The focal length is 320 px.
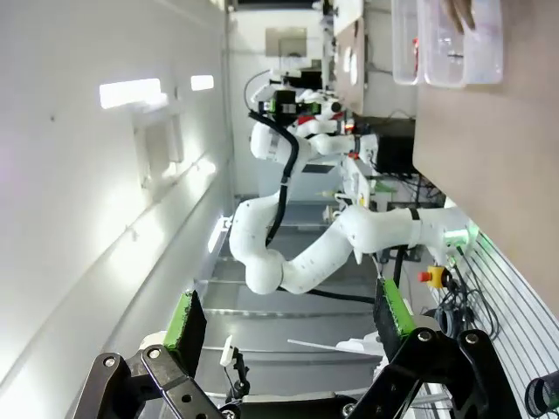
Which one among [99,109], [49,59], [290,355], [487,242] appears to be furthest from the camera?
[290,355]

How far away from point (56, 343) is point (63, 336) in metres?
0.099

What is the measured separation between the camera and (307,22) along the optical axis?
4.998 m

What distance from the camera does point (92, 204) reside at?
96.09 inches

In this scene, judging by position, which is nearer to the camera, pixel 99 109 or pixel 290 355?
pixel 99 109

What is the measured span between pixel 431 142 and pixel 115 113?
2.831 meters

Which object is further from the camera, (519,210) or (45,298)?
(45,298)

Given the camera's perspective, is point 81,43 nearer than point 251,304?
Yes

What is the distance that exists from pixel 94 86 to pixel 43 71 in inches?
24.99

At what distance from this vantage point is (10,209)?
1575mm

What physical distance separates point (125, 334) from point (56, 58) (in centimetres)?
268.1

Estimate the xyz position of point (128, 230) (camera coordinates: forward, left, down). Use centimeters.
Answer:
(298.9, 154.2, 14.6)

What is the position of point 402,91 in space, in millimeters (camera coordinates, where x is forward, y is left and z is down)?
(2858, -1225, -1249)

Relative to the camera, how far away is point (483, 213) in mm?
588

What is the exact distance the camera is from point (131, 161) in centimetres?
301.4

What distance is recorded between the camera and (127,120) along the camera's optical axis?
2860 mm

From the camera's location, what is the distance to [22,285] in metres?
1.653

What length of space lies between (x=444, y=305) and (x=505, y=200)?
0.567 m

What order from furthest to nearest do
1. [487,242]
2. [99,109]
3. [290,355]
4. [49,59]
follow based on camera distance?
[290,355] > [99,109] > [49,59] > [487,242]

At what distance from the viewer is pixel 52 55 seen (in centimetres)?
175.7

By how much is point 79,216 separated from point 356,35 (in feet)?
8.314

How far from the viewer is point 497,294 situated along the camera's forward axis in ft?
2.276

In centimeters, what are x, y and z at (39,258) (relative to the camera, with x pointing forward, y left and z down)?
(184.3, 176.4, 31.7)
